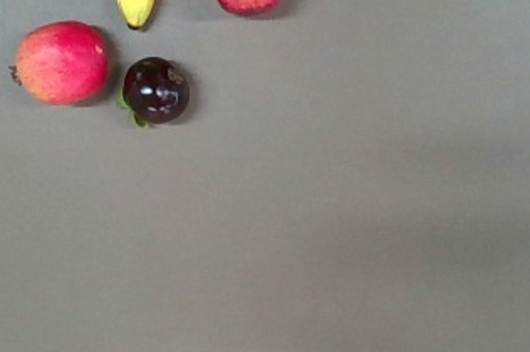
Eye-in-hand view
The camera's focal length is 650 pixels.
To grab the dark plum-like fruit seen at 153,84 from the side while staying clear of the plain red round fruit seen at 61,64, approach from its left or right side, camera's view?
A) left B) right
B
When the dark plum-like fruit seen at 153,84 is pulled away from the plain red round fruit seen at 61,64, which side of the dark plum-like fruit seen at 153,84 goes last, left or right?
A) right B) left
B
